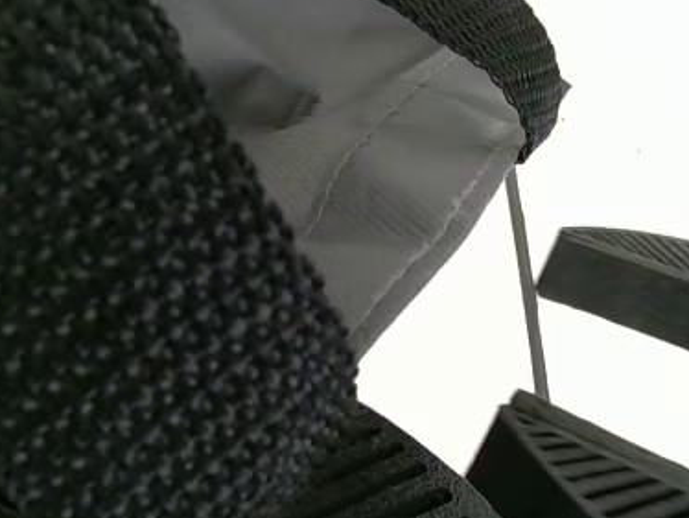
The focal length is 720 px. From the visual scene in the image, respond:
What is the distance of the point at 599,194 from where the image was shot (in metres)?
0.66

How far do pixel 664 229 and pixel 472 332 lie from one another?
33.4cm

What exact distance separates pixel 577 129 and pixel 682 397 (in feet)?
0.85

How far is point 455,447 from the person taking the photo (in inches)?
17.82

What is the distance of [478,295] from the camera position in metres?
0.51

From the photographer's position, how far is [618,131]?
2.335ft

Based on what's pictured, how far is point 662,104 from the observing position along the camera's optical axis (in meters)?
0.68

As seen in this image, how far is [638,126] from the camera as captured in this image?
0.72 meters

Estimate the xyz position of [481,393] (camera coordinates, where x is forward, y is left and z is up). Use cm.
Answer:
(48.3, -8.9, -8.9)

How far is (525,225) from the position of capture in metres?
0.57

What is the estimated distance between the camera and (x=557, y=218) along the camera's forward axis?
0.60 m

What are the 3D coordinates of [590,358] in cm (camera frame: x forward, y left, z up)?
(58.3, -19.0, -7.9)

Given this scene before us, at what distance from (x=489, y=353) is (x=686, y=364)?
29.5 cm

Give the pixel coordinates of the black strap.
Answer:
(34, 196)
